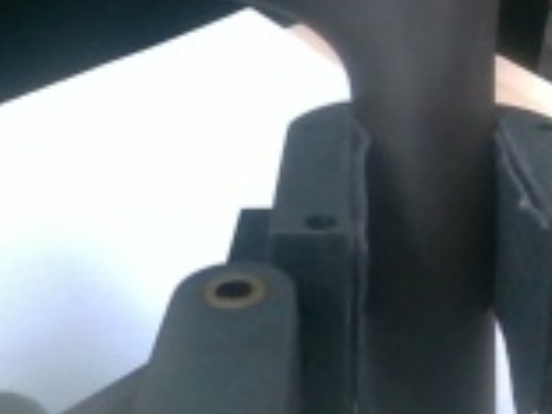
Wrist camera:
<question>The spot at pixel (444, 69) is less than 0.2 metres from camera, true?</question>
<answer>Yes.</answer>
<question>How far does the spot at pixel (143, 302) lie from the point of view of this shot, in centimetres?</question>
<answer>31.1 centimetres.</answer>
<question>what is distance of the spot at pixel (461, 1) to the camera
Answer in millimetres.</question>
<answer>84 millimetres.</answer>
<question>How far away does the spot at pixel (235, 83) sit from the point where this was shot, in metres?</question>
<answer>0.426 metres.</answer>
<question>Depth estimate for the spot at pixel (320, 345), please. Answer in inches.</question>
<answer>3.0 inches.</answer>
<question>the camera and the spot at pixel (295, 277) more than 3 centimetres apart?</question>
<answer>Yes.</answer>
